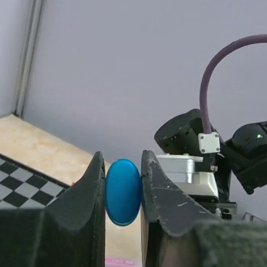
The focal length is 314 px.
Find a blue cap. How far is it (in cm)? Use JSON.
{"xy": [123, 197], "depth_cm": 12.0}
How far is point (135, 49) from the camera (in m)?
0.81
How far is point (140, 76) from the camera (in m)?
0.82
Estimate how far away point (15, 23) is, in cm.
84.6
